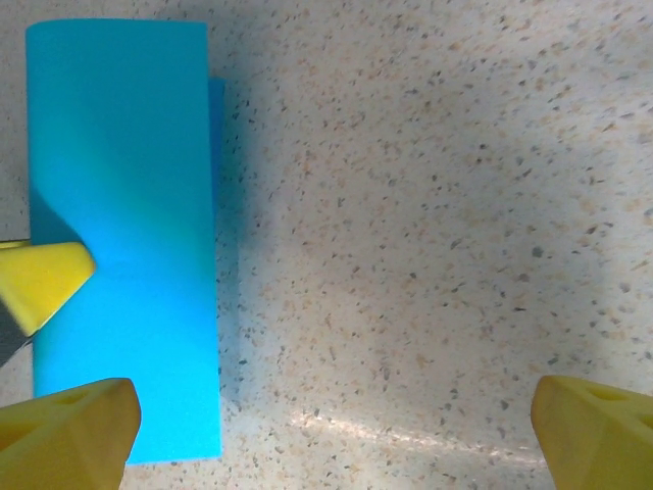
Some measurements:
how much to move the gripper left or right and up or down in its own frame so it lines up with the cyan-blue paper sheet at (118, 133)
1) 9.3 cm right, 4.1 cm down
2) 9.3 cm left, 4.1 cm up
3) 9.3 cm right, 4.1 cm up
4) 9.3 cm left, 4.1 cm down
2)
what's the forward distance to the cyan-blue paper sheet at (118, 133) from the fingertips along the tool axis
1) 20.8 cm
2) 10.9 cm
2)
